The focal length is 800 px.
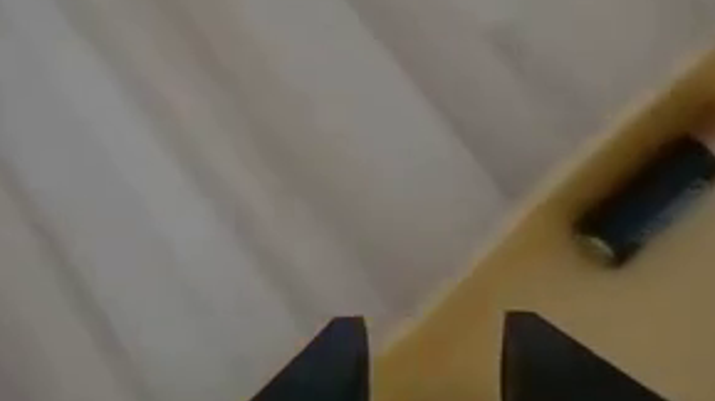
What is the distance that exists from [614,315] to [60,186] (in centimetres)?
13.2

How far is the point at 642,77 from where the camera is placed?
0.199 m

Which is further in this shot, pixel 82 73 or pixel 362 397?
pixel 82 73

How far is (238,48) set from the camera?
199 mm

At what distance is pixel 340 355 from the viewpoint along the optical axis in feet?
0.297

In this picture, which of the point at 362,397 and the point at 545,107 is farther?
the point at 545,107

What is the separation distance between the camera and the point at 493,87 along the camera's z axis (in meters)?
0.198

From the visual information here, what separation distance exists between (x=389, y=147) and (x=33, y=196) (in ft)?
0.281

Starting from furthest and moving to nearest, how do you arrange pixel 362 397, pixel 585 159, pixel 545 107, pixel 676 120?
pixel 545 107, pixel 676 120, pixel 585 159, pixel 362 397

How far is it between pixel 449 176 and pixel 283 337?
54 mm

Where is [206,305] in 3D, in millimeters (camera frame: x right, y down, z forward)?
(-35, 24, 185)

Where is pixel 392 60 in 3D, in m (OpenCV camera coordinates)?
(0.008, -0.034, 0.199)

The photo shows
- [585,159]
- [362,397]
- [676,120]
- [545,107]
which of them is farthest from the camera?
[545,107]

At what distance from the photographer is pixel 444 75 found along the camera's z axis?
0.650ft

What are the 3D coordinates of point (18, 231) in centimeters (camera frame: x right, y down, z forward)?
(-8.0, 0.7, 18.8)

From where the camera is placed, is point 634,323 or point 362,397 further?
point 634,323

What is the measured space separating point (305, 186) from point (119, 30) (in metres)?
0.061

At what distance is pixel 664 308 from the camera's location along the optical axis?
183 mm

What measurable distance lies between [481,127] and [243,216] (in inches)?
2.39

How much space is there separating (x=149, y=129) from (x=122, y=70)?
0.017 metres

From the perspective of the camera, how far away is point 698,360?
0.596 ft

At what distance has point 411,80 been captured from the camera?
198mm

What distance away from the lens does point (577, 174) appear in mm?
160
